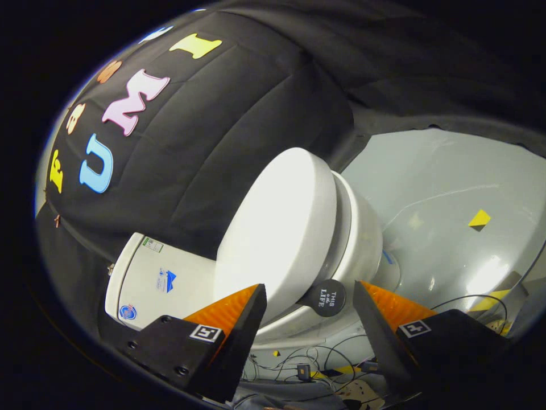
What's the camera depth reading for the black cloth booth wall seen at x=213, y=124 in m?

0.642 metres.

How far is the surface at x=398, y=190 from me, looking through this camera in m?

0.415 metres.

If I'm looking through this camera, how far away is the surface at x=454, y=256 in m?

0.205 metres.

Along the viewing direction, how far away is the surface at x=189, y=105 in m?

0.584 metres.

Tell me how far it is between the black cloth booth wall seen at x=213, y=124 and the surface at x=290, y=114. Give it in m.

0.310 metres.

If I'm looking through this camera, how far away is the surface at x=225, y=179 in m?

0.750 metres.

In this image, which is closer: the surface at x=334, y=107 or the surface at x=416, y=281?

The surface at x=416, y=281.

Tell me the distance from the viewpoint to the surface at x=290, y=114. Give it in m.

0.677 metres.

